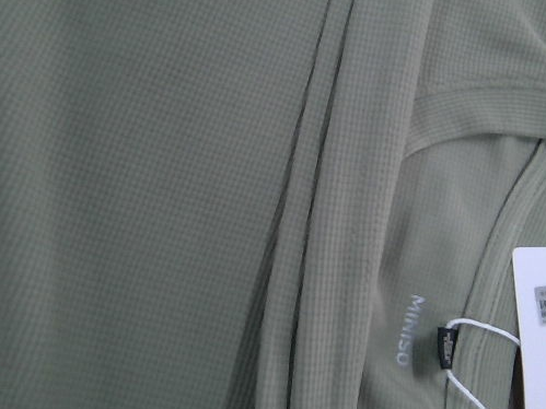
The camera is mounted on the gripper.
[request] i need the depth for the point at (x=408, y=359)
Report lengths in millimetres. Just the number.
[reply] 175
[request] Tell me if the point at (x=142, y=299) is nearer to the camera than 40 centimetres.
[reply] Yes
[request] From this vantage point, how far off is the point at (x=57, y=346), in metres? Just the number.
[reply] 0.161
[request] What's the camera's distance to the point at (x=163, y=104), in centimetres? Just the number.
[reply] 17.4
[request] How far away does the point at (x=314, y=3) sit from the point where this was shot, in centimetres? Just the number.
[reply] 18.9
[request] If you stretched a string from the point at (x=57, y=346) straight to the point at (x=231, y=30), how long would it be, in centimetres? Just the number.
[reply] 12.0
